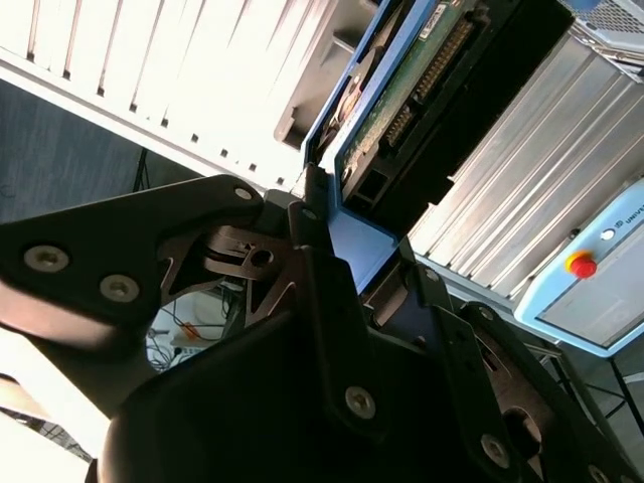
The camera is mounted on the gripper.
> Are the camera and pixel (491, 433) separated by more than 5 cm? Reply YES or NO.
YES.
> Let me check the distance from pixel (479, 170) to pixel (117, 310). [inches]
Roughly 20.1 in.
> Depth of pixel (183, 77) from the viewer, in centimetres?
Somewhere near 45.7 cm.
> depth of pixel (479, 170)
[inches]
Pixel (479, 170) sits about 20.0 in away.
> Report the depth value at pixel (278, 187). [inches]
Depth: 20.8 in.
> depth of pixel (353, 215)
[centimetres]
Roughly 12.6 cm from the viewpoint.
